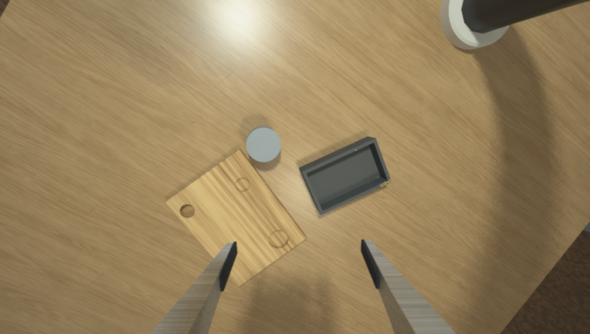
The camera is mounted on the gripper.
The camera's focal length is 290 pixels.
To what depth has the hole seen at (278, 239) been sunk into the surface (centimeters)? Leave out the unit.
0.6
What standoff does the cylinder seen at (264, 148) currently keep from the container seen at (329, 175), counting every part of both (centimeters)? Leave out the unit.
3.8
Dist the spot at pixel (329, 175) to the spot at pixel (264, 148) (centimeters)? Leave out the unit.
10.1
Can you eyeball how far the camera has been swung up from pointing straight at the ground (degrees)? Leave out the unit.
13
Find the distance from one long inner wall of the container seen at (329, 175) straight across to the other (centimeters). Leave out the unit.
5.4
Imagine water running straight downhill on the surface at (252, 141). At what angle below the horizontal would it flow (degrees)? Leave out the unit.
0
